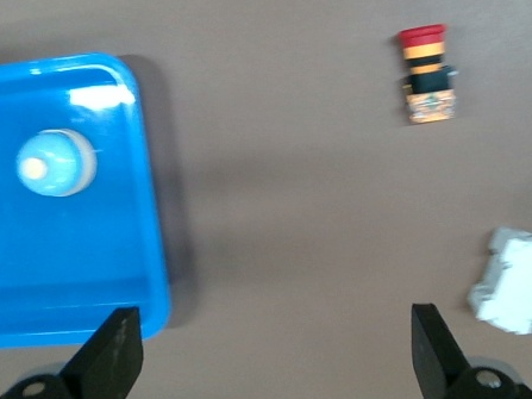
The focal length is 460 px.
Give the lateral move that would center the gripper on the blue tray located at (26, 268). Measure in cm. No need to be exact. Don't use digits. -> Left by twenty-seven centimetres
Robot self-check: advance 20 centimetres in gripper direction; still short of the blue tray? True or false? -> True
